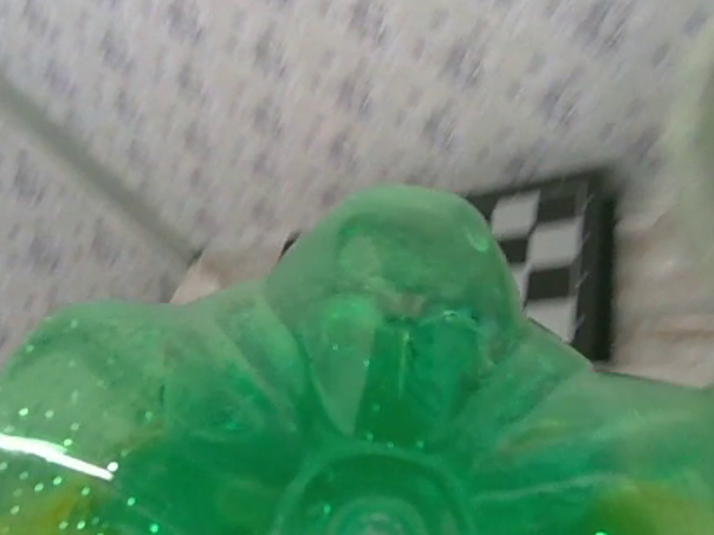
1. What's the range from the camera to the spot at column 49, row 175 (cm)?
Estimated at 85.3cm.
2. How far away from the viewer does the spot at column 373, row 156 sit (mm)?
It's roughly 698mm from the lens.
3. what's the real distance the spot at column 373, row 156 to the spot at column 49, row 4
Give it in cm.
Around 36.1cm, point to point.
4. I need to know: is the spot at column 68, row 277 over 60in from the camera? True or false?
false
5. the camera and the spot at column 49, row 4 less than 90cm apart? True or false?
true
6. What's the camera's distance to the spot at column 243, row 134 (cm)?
73.9cm from the camera.
